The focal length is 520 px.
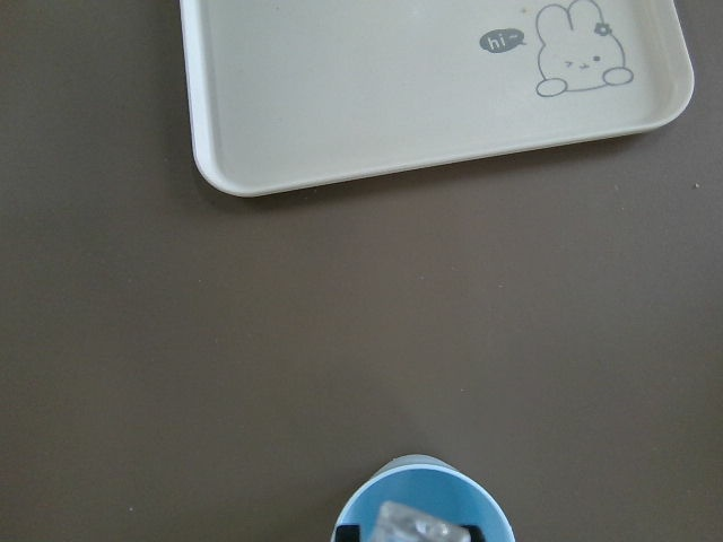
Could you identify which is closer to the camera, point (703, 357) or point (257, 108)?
point (703, 357)

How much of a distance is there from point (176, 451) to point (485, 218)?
0.229m

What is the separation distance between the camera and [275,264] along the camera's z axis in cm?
32.1

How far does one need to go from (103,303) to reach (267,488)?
151mm

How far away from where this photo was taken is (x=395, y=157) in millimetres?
324

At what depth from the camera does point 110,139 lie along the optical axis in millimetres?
343

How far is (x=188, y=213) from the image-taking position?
330mm

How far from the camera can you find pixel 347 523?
0.737ft

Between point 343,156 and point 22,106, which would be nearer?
point 343,156

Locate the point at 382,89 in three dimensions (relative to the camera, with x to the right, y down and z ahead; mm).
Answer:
(12, -115, 333)

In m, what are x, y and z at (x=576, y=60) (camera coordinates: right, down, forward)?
(0.134, -0.131, 0.326)

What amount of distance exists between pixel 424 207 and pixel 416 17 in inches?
5.02

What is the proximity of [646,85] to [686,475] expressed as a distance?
22.9cm

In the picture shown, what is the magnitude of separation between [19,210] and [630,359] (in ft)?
1.274

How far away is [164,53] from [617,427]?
36.5 cm

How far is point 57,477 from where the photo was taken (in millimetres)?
308

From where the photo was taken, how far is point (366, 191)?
0.324 m

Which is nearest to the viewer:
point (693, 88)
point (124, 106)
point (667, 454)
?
point (667, 454)

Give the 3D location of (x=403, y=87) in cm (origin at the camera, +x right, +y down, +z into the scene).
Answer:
(2.6, -11.6, 33.2)

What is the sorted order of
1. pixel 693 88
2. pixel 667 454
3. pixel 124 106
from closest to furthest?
pixel 667 454
pixel 693 88
pixel 124 106

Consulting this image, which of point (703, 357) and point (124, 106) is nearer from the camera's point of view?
point (703, 357)

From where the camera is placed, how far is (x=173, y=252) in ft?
1.072

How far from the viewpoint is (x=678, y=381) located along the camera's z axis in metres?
0.292
